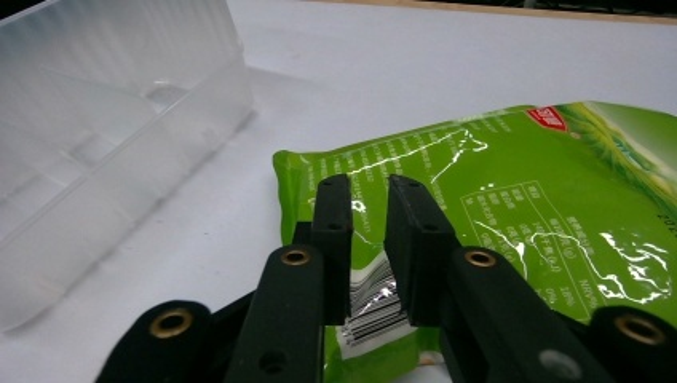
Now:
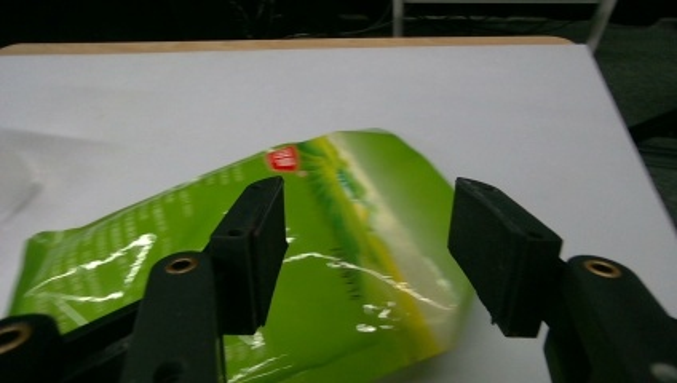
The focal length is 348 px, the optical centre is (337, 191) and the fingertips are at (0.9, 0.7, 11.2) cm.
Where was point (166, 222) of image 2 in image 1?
[431, 160]
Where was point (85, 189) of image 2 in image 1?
[298, 120]
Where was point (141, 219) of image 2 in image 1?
[405, 152]
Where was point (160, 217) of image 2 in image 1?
[425, 154]
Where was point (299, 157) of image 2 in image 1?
[564, 118]
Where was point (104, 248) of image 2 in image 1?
[371, 172]
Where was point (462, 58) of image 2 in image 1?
out of view
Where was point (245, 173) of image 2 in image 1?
[510, 124]
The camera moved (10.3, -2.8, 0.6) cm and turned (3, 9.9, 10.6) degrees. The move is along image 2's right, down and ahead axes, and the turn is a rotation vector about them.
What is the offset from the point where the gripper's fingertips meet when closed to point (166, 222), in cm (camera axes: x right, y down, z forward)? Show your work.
Match in image 1: (431, 160)
Lens distortion: small
Corrected for the turn = (431, 160) rotated by (-3, -9.9, -10.6) degrees = (363, 168)
Parallax in x = 363 − 166 = 197 px
Pixels from centre = 363 − 337 = 26 px
Depth = (focal length × move right − pixels from centre × move ahead) / parallax = (348 × 10.3 − 26 × 0.6) / 197 = (3584.4 − 15.6) / 197 = 3568.8 / 197 = 18.1 cm
Right of the camera = (x − centre x) × depth / focal length = (166 − 337) × 18.1 / 348 = -8.9 cm
Down from the camera = (y − centre y) × depth / focal length = (222 − 191) × 18.1 / 348 = 1.6 cm
Offset = (right, down, depth) − fingertips = (-8.9, 1.6, 18.1) − (0.9, 0.7, 11.2) = (-9.8, 0.9, 6.9) cm
Between the fingers? no
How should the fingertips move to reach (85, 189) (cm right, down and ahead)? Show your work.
Match in image 1: (298, 120)
Lens distortion: small
Corrected for the turn = (298, 120) rotated by (-3, -9.9, -10.6) degrees = (225, 151)
Parallax in x = 225 − 85 = 140 px
Pixels from centre = 225 − 337 = -112 px
Depth = (focal length × move right − pixels from centre × move ahead) / parallax = (348 × 10.3 − (-112) × 0.6) / 140 = (3584.4 − (-67.2)) / 140 = 3651.6 / 140 = 26.1 cm
Right of the camera ≈ -19.1 cm
Down from the camera ≈ -0.2 cm
Offset = (right, down, depth) − fingertips = (-19.1, -0.2, 26.1) − (0.9, 0.7, 11.2) = (-20.0, -0.9, 14.9) cm
Between the fingers? no
